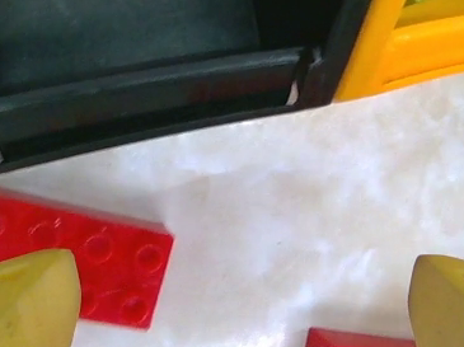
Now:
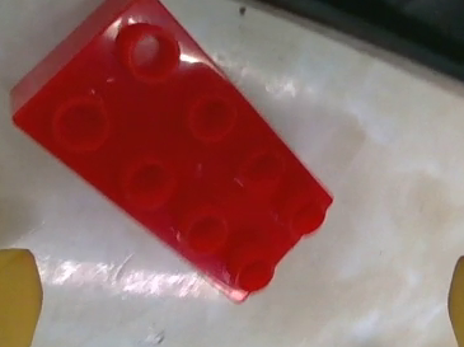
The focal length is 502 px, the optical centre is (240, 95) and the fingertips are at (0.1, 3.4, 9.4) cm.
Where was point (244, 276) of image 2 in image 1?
[135, 314]
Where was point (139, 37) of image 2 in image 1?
out of view
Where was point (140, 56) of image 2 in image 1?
out of view
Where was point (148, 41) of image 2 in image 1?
out of view
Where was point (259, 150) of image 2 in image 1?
[87, 238]
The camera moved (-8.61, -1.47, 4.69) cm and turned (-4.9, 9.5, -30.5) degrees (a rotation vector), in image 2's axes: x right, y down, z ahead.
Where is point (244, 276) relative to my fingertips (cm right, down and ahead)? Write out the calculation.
Same point in image 1: (135, 314)
Lens distortion: small
Without the rotation = (135, 314) rotated by (4.9, -9.5, 30.5) degrees = (-39, 171)
Disparity in x = -39 - 244 = -283 px
Pixels from centre = -39 - 240 = -279 px
Depth = (focal length × move right - pixels from centre × move ahead) / disparity = (502 × (-8.61) - (-279) × 4.69) / (-283) = (-4322.22 - (-1308.51)) / (-283) = -3013.71 / (-283) = 10.6 cm
Right of the camera = (x - centre x) × depth / focal length = (244 - 240) × 10.6 / 502 = 0.1 cm
Down from the camera = (y - centre y) × depth / focal length = (276 - 95) × 10.6 / 502 = 3.8 cm
Offset = (right, down, depth) - fingertips = (0.1, 3.8, 10.6) - (0.1, 3.4, 9.4) = (0.0, 0.4, 1.2) cm
Between the fingers? maybe
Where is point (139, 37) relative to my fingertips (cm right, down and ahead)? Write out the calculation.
Same point in image 1: out of view, so can't triangulate
Estimated depth ≈ 8.3 cm
Right of the camera = (x - centre x) × depth / focal length = (139 - 240) × 8.3 / 502 = -1.7 cm
Down from the camera = (y - centre y) × depth / focal length = (37 - 95) × 8.3 / 502 = -1.0 cm
Offset = (right, down, depth) - fingertips = (-1.7, -1.0, 8.3) - (0.1, 3.4, 9.4) = (-1.8, -4.4, -1.1) cm
Between the fingers? no
